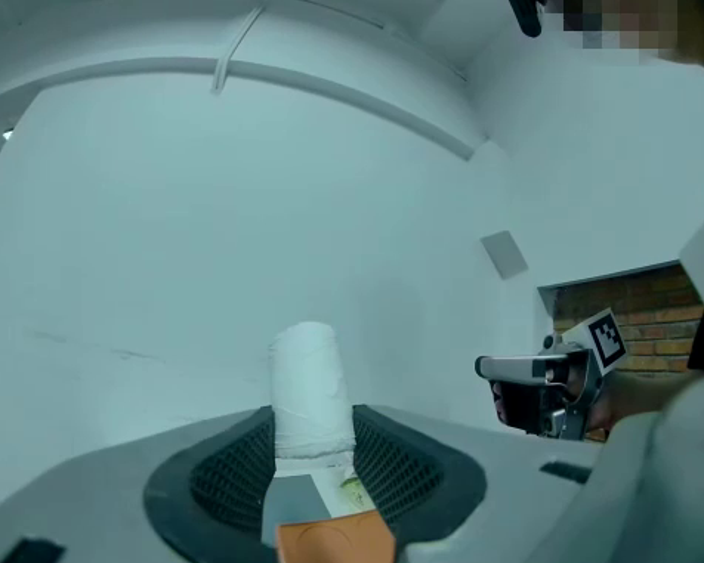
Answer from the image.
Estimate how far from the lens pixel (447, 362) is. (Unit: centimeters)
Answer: Approx. 80.9 cm.
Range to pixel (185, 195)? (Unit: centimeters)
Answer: Approx. 52.2 cm.
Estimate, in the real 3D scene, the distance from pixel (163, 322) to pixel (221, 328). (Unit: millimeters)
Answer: Approx. 158 mm.
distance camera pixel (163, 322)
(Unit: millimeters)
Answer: Approx. 441 mm.
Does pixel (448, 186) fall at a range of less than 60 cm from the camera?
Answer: No.
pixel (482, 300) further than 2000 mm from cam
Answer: No.
